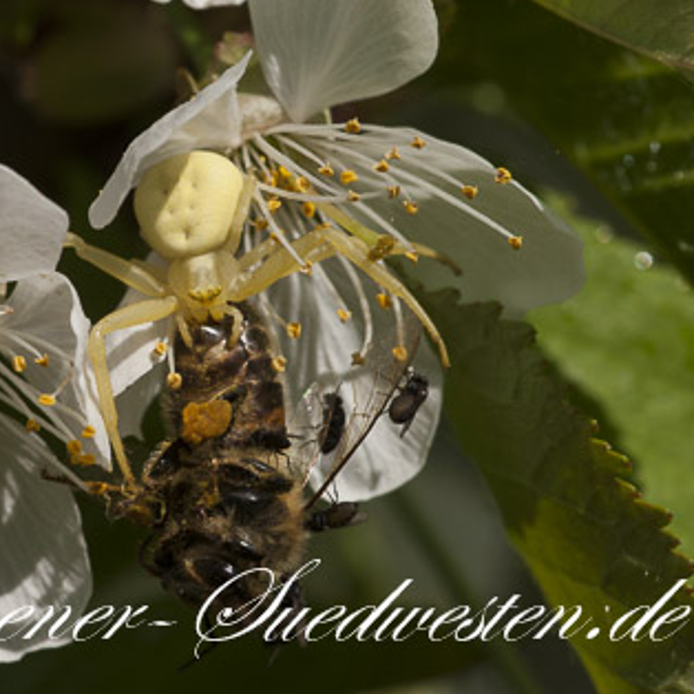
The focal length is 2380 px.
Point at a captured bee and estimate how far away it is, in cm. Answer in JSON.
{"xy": [246, 465], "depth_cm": 11.3}
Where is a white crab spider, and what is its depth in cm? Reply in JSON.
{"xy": [211, 266], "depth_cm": 11.2}
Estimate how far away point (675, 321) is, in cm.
13.3
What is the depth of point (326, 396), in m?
0.116
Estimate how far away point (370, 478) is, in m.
0.119
